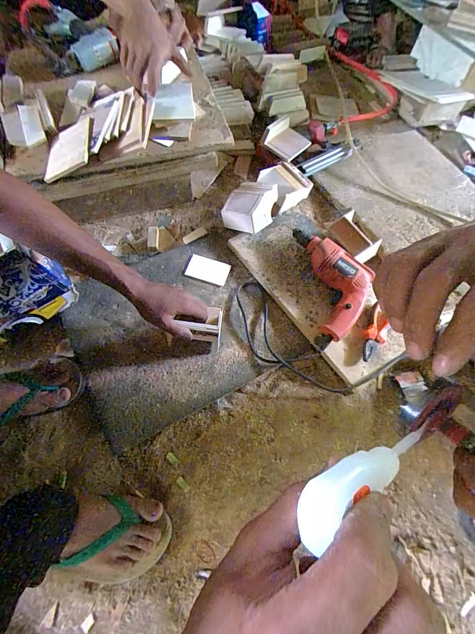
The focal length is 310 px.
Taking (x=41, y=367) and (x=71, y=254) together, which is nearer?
(x=71, y=254)

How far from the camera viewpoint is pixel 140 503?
51.4 centimetres

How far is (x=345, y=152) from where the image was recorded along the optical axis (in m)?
0.847

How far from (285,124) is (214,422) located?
795 millimetres

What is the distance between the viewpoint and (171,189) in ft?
2.474

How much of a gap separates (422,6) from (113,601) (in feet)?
5.054

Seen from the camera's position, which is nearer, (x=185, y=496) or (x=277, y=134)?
(x=185, y=496)

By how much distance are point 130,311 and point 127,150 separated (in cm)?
30.8

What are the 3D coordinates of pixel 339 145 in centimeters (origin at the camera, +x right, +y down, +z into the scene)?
(28.8, -48.4, 86.6)

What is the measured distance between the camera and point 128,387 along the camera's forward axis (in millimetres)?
584

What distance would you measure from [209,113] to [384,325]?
0.601 metres

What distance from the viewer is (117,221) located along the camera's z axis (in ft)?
2.533

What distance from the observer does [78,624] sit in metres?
0.460

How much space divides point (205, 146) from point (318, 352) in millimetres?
491

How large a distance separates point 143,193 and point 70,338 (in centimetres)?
37.4

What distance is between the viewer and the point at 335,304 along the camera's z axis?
2.109 ft

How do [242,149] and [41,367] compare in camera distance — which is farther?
[242,149]

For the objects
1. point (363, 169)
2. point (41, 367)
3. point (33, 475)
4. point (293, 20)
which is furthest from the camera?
point (293, 20)

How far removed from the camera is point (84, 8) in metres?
0.767

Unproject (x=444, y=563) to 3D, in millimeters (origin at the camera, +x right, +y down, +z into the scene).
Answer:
(353, 420, 517)

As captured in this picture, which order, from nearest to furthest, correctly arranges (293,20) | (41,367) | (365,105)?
(41,367) → (365,105) → (293,20)

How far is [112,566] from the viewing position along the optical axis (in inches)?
18.22

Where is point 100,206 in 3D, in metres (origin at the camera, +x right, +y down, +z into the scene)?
(-0.322, -0.260, 0.727)
